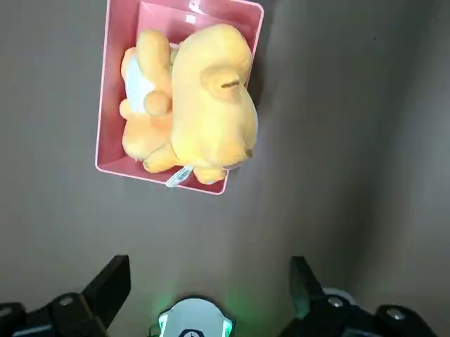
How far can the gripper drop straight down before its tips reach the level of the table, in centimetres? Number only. 43.4
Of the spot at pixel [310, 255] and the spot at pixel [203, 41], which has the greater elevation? spot at pixel [203, 41]
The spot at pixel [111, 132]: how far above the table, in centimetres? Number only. 6.2
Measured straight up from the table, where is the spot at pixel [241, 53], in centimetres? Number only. 13.7
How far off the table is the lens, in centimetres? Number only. 57.0
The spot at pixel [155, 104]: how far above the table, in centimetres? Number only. 14.4
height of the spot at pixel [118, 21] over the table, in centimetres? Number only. 6.9
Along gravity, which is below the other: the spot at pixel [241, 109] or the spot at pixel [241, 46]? spot at pixel [241, 46]
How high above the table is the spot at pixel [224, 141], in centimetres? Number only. 23.0
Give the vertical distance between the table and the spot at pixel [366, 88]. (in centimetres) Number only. 0.0
